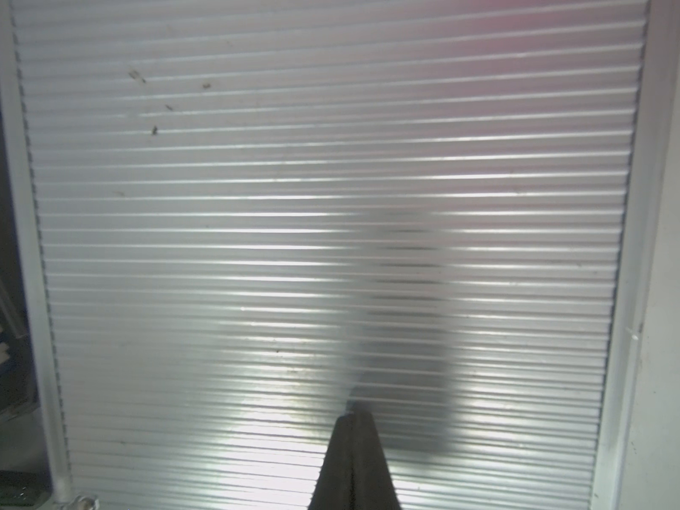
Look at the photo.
<question>How far back from the lens is the surface at (211, 395)?</question>
<answer>Approximately 3.8 inches.</answer>
<question>Between the surface at (425, 91) and the surface at (165, 459), what's the distance?</question>
<answer>Approximately 5.7 inches.</answer>
<question>Along the viewing direction, how far away is the surface at (165, 459)?</question>
<answer>Approximately 3.9 inches.</answer>
<question>Give me the range from the camera to the surface at (50, 353).</question>
<answer>Approximately 3.8 inches.</answer>
<question>What is the true 3D distance from the surface at (303, 310) to the surface at (211, 395)?</question>
<answer>Approximately 1.7 inches.</answer>
<question>distance from camera to the surface at (425, 91)?</question>
<answer>Approximately 3.3 inches.</answer>
